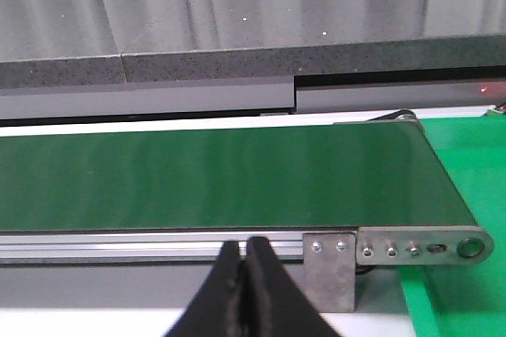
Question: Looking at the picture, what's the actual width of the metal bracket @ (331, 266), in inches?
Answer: 1.3 inches.

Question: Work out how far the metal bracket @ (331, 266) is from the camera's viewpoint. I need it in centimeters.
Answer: 29.8 centimeters.

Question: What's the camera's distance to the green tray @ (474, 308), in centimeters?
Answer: 30.7 centimeters.

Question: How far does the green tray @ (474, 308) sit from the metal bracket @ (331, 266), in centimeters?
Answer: 10.3 centimeters.

